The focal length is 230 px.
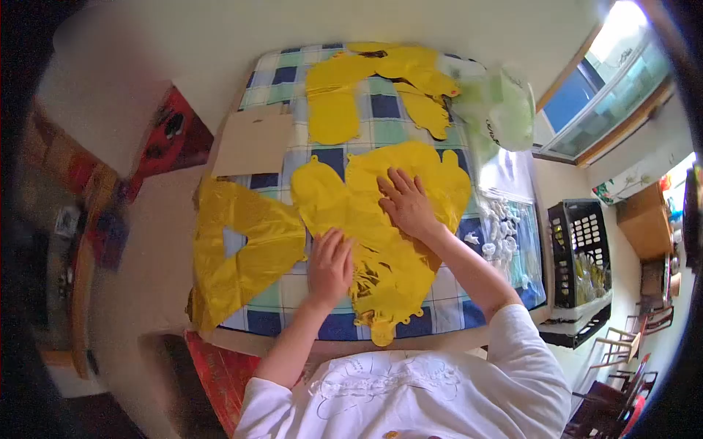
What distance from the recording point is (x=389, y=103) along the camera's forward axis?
0.540 metres

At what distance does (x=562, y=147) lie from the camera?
1557mm

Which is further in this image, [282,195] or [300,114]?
[300,114]

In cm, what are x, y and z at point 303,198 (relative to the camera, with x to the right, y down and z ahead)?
(-11.1, -3.9, 45.8)

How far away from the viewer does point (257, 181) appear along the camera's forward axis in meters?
0.466

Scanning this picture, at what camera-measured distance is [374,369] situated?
12.37 inches

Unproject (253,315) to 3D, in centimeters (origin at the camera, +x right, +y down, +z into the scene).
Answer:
(-21.0, 19.7, 39.0)

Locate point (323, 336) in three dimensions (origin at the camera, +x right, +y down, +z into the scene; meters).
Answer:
(-0.064, 0.226, 0.382)

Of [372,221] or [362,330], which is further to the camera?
[372,221]

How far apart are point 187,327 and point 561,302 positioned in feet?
3.452

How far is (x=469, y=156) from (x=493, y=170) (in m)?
0.074

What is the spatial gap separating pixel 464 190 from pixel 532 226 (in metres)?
0.237

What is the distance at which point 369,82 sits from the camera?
56.4 centimetres

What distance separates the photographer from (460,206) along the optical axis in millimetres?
460

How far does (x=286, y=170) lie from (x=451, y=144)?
1.293 feet

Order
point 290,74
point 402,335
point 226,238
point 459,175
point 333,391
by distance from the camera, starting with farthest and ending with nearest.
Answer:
point 290,74, point 459,175, point 226,238, point 402,335, point 333,391

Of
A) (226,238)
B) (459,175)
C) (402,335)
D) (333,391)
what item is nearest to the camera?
(333,391)

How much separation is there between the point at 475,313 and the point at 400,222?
258 mm

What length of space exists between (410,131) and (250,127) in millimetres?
403

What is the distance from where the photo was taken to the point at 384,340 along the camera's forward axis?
0.379 metres

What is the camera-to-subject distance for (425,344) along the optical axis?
373 millimetres

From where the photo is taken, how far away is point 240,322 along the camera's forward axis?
385 mm

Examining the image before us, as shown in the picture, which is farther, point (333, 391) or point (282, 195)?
point (282, 195)
